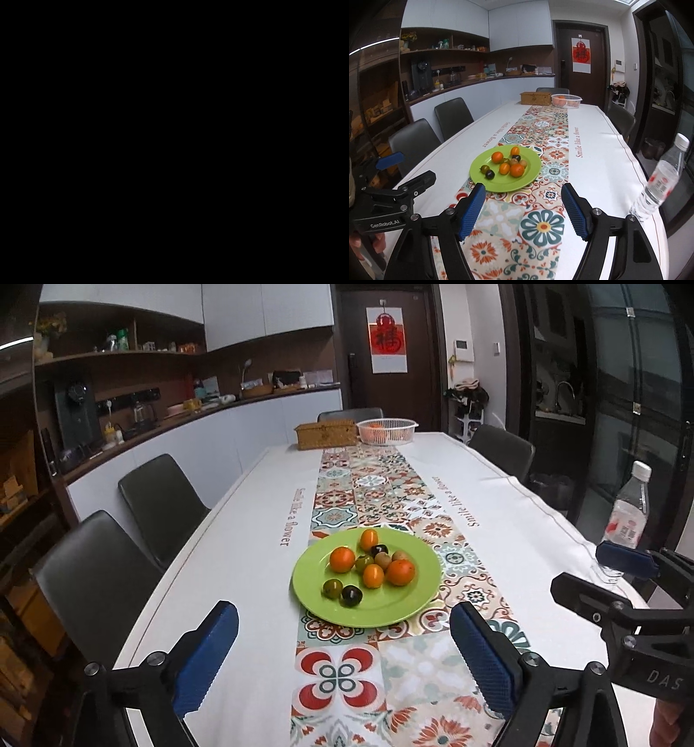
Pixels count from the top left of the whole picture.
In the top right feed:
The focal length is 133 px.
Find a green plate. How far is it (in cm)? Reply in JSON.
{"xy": [478, 172], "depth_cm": 38.3}
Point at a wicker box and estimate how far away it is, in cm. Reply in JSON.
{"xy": [535, 98], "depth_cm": 106.2}
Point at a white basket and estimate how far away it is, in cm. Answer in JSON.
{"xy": [567, 100], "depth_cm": 92.9}
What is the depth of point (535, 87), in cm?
190.0
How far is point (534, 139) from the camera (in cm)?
56.7
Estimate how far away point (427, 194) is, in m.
0.317
